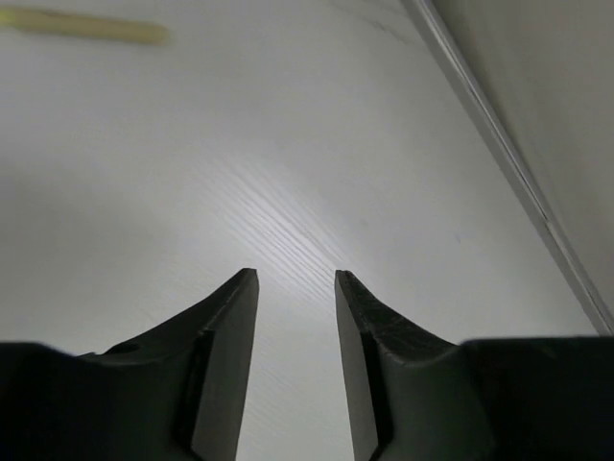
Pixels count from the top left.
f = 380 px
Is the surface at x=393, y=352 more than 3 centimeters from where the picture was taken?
yes
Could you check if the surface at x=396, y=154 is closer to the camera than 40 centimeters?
yes
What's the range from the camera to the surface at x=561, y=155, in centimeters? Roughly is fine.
about 39 centimeters
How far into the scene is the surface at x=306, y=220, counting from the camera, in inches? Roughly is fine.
about 12 inches
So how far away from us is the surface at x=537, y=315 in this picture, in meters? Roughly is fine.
about 0.45 meters
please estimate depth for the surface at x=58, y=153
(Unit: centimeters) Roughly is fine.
about 22 centimeters
